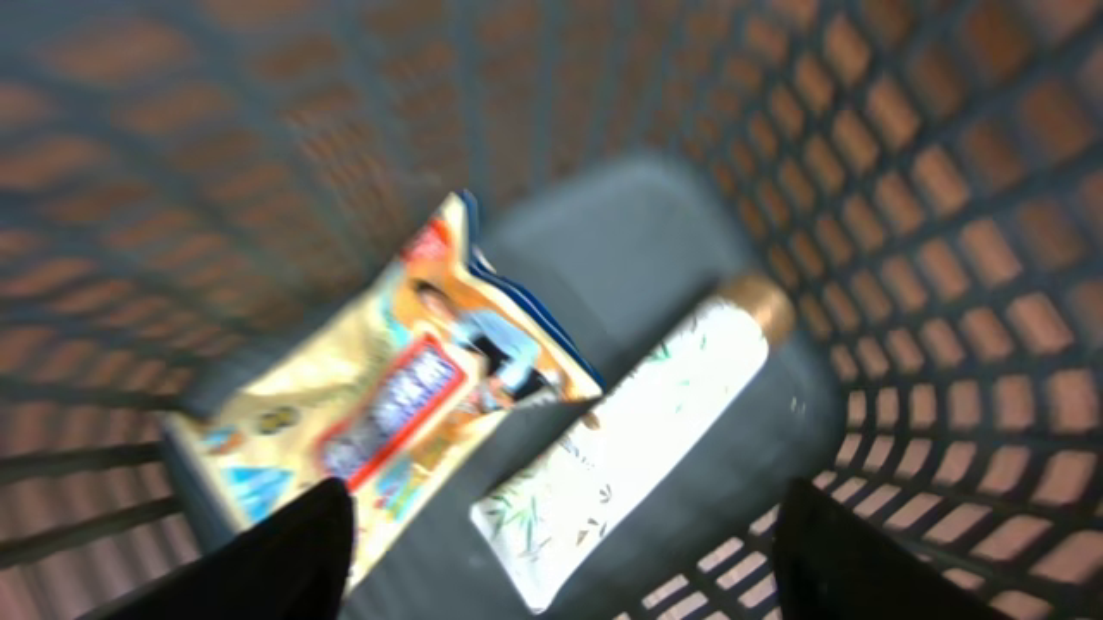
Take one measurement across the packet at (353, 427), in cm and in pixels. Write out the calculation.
True span ≈ 18.1 cm
Edge pixels: (231, 522), (526, 293)
Span in the image = sqrt((526 - 231)^2 + (522 - 293)^2) = 373 px
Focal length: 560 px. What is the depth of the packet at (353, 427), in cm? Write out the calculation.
Depth = focal length * true span / span in the image = 560 * 18.1 / 373 = 27.2 cm
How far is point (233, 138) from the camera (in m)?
0.164
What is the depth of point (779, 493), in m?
0.323
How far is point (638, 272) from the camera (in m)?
0.340
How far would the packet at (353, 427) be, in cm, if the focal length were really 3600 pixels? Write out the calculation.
Depth = focal length * true span / span in the image = 3600 * 18.1 / 373 = 174.7 cm
